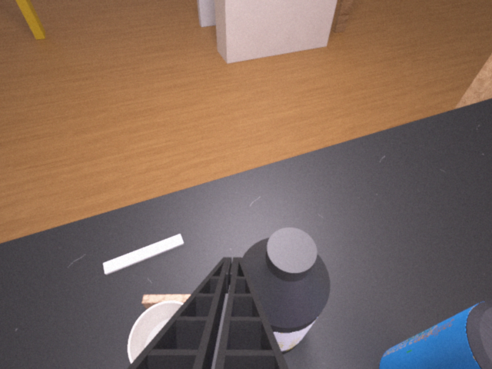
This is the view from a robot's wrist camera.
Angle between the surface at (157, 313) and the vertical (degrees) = 1°
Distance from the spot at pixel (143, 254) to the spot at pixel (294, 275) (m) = 0.208m
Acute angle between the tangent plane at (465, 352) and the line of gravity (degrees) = 0°
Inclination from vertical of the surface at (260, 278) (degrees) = 36°
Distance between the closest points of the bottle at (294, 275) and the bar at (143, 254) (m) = 0.091m
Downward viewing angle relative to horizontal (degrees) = 50°
